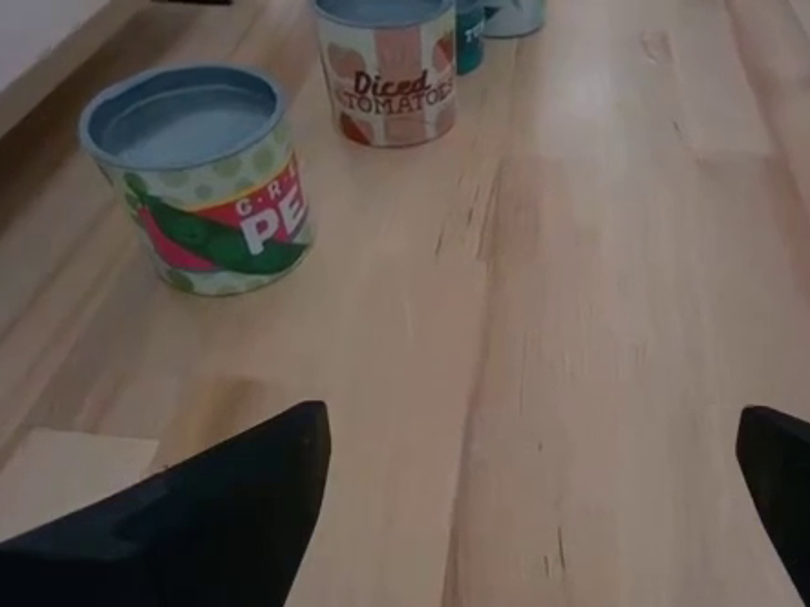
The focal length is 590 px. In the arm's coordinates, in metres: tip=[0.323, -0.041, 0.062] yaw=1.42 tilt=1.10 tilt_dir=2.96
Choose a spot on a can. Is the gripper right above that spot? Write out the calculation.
Can: pixel (183, 128)
Going straight down, the gripper lands at: (519, 583)
Gap right in the image ≈ -0.118 m
Gap up in the image ≈ 0.132 m
Image right, in the arm's axes = (cos(yaw), sin(yaw)) = (cos(1.42), sin(1.42)) = (0.150, 0.989)
Image up, in the arm's axes = (-sin(yaw), cos(yaw)) = (-0.989, 0.150)
Move = gap right * image right + gap up * image up = -0.118 * (0.150, 0.989) + 0.132 * (-0.989, 0.150) = (-0.148, -0.097) m
Target = tip + move = (0.323, -0.041) + (-0.148, -0.097) = (0.175, -0.138) m
Length of the move = sqrt((-0.148)^2 + (-0.097)^2) = 0.177 m
Lined up (within 0.02 m)? 0.177 >= 0.02, so no
